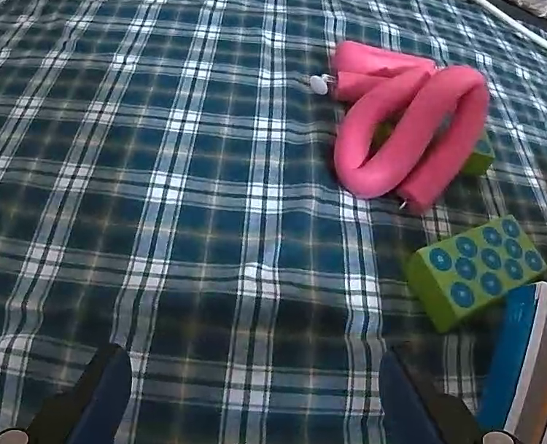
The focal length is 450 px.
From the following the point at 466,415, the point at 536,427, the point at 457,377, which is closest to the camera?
the point at 466,415

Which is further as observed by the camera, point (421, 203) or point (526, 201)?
point (526, 201)

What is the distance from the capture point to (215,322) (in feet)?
0.462

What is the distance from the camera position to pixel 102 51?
215 mm

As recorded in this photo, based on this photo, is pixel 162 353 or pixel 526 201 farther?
pixel 526 201

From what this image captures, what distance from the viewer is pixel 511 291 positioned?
0.135m

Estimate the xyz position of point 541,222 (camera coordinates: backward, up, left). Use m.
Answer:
(-0.200, 0.000, -0.137)

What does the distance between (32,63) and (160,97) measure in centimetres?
7.8

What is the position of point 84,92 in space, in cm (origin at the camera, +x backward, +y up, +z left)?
(-19.5, 6.2, 8.9)

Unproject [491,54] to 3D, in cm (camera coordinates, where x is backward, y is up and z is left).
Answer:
(-29.5, 12.7, -16.5)

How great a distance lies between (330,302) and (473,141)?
0.327ft

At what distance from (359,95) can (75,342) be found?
168 millimetres

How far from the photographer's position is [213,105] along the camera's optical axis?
20.2 cm

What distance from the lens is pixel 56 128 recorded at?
0.179 meters

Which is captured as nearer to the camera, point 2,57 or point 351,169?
point 351,169

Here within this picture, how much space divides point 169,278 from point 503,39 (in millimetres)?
339

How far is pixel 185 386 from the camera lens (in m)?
0.127

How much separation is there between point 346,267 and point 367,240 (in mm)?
16

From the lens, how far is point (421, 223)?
184mm

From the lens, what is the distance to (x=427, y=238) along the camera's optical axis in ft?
0.588

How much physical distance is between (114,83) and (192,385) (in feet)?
0.484

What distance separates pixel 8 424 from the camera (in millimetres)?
108

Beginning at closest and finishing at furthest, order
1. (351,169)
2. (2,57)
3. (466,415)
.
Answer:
(466,415)
(351,169)
(2,57)
